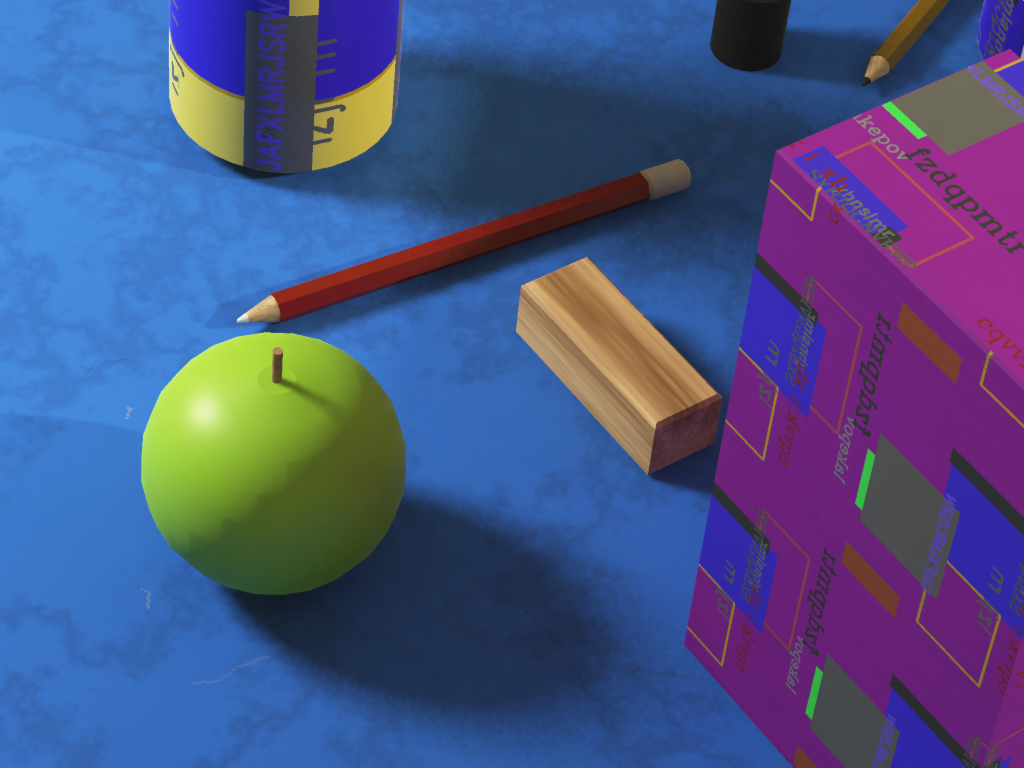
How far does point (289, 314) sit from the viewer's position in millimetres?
862

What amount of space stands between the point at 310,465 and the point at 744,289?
0.584 ft

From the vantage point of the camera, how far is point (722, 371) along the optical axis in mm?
866

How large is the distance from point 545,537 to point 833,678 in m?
0.107

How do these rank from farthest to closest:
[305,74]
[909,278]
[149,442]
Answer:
1. [305,74]
2. [149,442]
3. [909,278]

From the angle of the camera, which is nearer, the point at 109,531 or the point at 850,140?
the point at 850,140

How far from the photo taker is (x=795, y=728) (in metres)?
0.767

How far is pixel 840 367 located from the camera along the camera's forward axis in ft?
2.254

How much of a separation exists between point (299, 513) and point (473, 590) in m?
0.065

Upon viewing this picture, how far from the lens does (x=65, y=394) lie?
842 millimetres

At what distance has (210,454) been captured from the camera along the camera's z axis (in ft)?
2.497

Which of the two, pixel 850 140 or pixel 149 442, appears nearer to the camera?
pixel 850 140

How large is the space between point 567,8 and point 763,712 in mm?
276

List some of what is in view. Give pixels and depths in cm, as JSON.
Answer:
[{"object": "pencil", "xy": [470, 243], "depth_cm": 88.2}, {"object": "block", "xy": [618, 365], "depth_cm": 83.7}]

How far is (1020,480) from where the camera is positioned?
2.120ft

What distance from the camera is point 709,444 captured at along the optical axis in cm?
84.5

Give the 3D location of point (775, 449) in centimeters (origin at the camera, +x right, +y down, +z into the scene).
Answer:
(6.0, 1.5, 72.4)

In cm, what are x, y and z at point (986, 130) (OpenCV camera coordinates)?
(10.3, -5.5, 68.4)
